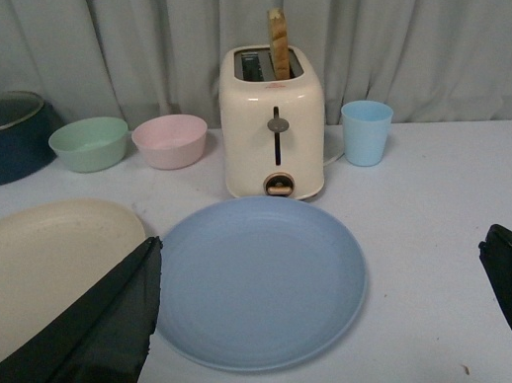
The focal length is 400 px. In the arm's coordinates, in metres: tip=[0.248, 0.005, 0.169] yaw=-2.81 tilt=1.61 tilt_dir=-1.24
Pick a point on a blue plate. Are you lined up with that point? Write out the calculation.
Blue plate: pixel (259, 279)
Spot straight below the gripper: below the image
Error right in the image ≈ -0.032 m
Error up in the image ≈ 0.229 m
Image right, in the arm's axes = (cos(yaw), sin(yaw)) = (cos(-2.81), sin(-2.81)) = (-0.946, -0.326)
Image up, in the arm's axes = (-sin(yaw), cos(yaw)) = (0.326, -0.946)
Move = error right × image right + error up × image up = -0.032 × (-0.946, -0.326) + 0.229 × (0.326, -0.946) = (0.105, -0.206) m
Goal = tip + move = (0.248, 0.005) + (0.105, -0.206) = (0.353, -0.201) m
Distance to move = √(0.105² + (-0.206)²) = 0.231 m
Lined up (within 0.02 m)? 0.231 ≥ 0.02, so no
